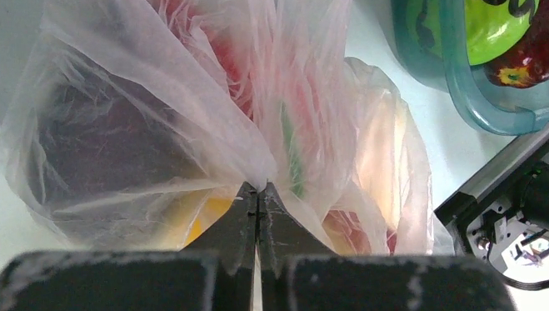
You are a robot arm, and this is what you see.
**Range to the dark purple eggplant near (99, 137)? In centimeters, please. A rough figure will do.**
~19 cm

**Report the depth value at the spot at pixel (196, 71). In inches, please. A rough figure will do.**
~6 in

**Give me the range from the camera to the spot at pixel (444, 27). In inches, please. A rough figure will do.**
~8 in

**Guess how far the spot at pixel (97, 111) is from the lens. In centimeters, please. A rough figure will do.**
~19 cm

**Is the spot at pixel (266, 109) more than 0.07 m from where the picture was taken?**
yes

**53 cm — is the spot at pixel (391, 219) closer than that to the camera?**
yes

